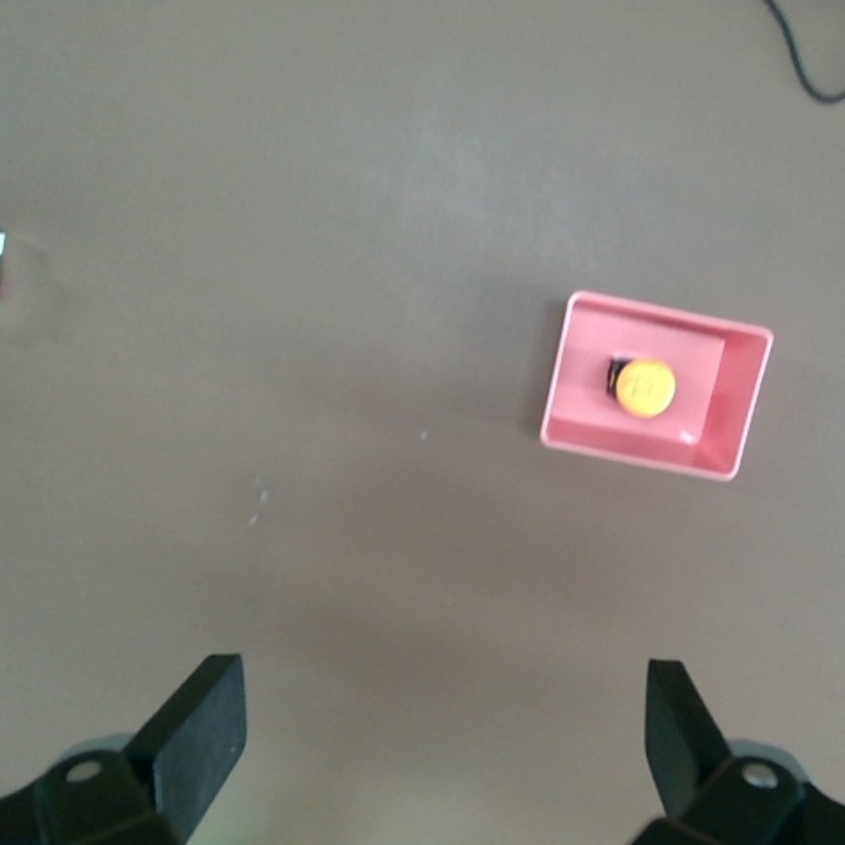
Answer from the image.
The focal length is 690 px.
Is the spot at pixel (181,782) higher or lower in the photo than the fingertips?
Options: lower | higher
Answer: lower
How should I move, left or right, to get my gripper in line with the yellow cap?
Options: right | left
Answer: right
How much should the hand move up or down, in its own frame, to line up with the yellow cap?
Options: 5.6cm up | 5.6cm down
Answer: 5.6cm up
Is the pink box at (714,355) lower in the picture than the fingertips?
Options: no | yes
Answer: no
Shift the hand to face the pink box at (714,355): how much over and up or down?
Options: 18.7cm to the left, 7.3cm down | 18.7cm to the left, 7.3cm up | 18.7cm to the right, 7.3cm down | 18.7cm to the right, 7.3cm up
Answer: 18.7cm to the right, 7.3cm up
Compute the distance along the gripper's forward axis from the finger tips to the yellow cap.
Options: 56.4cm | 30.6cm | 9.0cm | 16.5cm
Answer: 30.6cm
